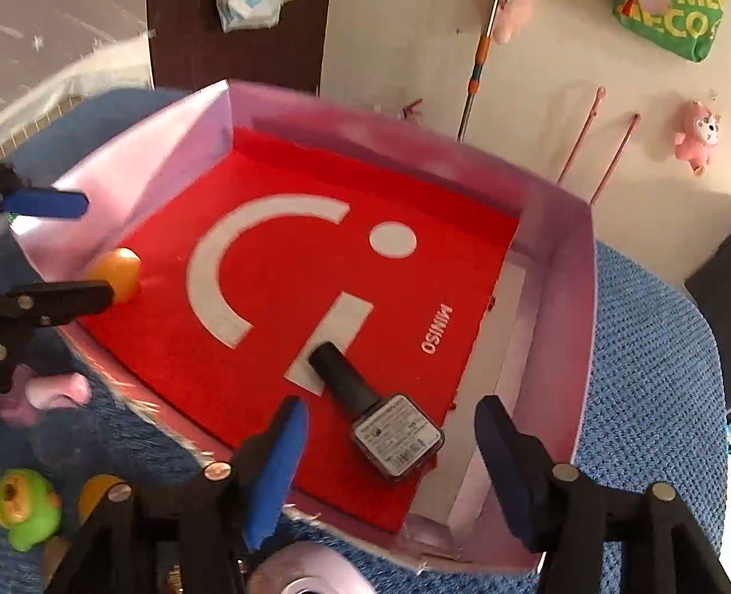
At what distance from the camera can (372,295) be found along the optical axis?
0.218m

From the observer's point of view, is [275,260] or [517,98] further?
[517,98]

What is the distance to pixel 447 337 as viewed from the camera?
0.202 meters

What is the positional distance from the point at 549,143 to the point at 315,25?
1.001 metres

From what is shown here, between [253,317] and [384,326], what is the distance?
77mm

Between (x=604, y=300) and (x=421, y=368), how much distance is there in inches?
6.90

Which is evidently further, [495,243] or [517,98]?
[517,98]

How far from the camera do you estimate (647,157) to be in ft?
2.900

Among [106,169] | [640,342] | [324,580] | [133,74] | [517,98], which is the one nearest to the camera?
[324,580]

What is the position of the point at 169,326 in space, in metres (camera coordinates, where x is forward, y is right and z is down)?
(0.190, -0.117, 0.016)

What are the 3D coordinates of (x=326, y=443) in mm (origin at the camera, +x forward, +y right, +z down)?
(162, -19, 70)

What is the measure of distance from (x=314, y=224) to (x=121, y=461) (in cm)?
19.9

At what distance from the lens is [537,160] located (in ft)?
3.767

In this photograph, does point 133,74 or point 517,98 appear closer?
point 133,74

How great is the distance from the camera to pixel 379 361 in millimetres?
191

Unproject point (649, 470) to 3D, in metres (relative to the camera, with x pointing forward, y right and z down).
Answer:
(0.157, 0.183, 0.112)

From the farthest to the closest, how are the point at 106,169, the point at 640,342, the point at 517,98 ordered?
1. the point at 517,98
2. the point at 640,342
3. the point at 106,169

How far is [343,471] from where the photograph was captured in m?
0.154

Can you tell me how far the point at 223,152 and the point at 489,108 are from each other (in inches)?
44.77

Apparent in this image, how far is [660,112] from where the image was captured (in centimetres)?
75.4

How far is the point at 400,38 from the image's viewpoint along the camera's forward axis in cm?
107.4

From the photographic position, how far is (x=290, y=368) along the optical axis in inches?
7.28

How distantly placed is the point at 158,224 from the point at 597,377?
1.102 feet
